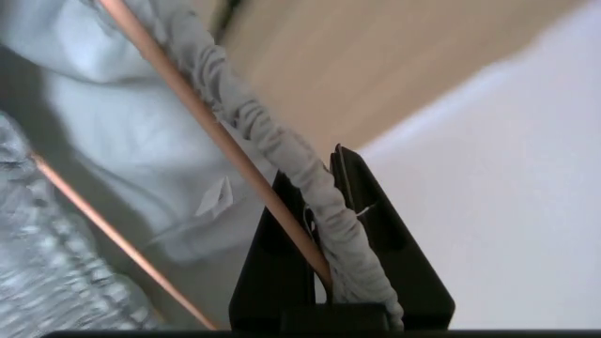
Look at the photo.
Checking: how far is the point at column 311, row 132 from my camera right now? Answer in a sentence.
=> The point at column 311, row 132 has a depth from the camera of 122.5 cm.
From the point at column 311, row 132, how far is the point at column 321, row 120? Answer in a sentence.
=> Between the point at column 311, row 132 and the point at column 321, row 120, the distance is 7.6 cm.
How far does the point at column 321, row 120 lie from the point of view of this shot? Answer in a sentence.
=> The range from the camera to the point at column 321, row 120 is 117.3 cm.
